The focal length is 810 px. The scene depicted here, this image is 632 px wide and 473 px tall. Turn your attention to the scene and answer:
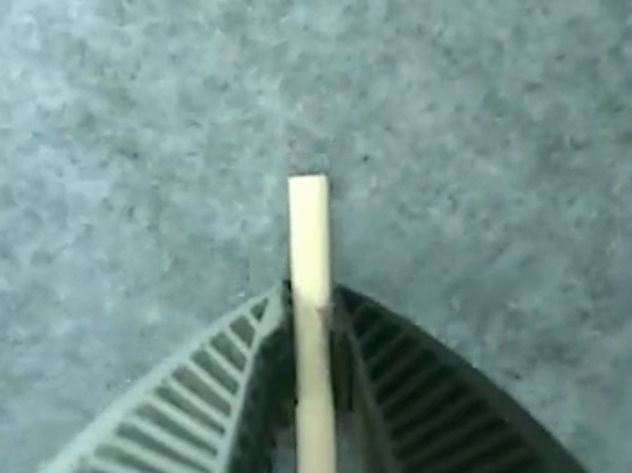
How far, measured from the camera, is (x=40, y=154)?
0.12m

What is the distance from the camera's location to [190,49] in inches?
4.75

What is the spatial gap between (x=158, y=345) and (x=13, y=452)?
0.03 m

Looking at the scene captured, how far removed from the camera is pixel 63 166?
0.12m

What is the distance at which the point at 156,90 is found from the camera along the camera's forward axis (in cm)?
12.2

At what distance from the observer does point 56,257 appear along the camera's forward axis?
0.420ft

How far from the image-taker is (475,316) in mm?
132

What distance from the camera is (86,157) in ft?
0.41

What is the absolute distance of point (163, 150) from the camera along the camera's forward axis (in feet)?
0.41

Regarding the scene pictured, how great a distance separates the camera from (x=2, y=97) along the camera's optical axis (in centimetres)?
12.2

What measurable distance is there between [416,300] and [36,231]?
0.196 feet

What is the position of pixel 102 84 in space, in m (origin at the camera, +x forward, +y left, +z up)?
(0.122, 0.031, 0.022)

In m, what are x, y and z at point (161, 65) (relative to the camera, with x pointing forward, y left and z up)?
(0.121, 0.023, 0.025)

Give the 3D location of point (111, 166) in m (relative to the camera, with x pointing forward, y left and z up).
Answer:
(0.125, 0.031, 0.011)
